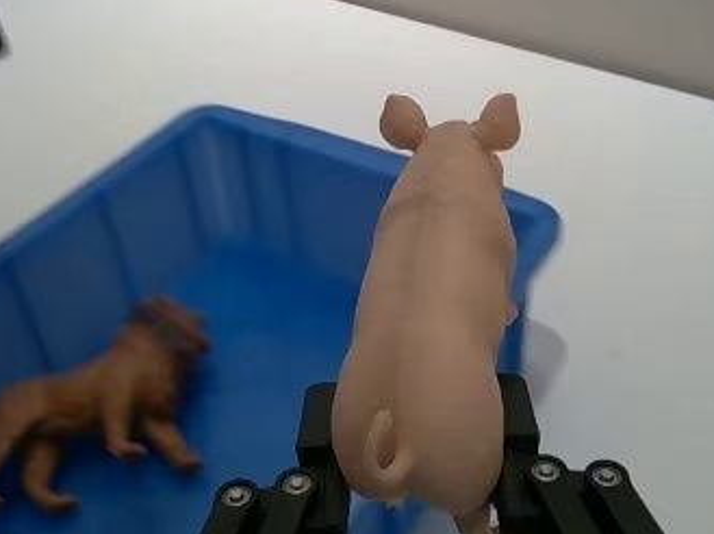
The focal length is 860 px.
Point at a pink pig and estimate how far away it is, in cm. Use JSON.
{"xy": [417, 411], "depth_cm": 14.6}
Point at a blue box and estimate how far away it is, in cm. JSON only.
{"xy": [237, 211], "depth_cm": 39.9}
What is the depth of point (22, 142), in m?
0.503
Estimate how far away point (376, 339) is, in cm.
15.5
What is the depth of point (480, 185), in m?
0.173
